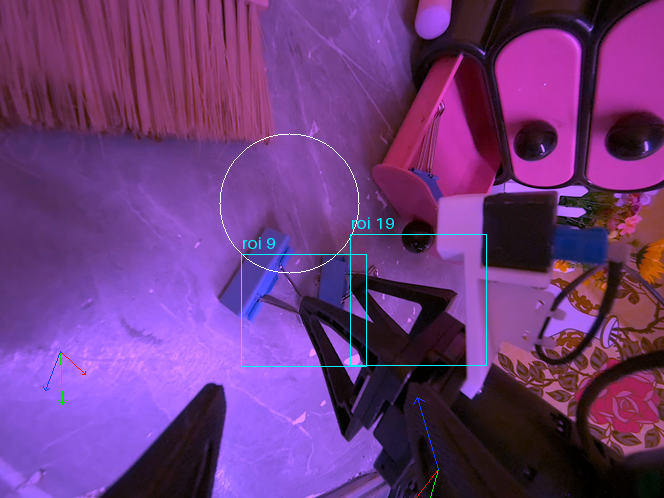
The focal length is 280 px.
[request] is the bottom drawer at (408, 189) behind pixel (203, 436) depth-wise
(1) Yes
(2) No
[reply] 1
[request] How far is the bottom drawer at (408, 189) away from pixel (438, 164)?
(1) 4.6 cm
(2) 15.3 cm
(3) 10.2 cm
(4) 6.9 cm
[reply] 3
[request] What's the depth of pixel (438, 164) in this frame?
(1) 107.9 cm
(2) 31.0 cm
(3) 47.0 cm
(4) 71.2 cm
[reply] 2
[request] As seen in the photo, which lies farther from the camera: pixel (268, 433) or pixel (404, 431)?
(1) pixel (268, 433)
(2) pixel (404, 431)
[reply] 1
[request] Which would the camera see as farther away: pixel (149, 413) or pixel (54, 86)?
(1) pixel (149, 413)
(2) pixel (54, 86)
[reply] 1
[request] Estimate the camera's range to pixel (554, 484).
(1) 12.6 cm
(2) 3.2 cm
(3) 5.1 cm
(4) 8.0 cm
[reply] 1
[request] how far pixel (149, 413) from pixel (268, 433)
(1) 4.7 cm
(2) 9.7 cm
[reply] 2
